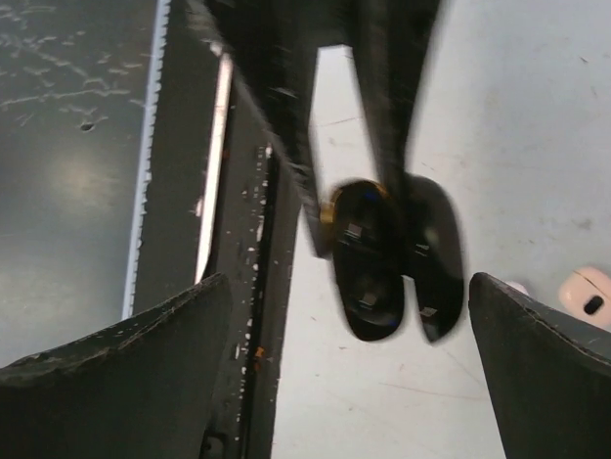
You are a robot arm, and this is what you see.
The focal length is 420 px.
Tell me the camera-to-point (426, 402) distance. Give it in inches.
15.2 in
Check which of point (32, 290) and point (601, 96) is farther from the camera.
Point (32, 290)
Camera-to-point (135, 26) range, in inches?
17.0 in
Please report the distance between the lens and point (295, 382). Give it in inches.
16.0 in
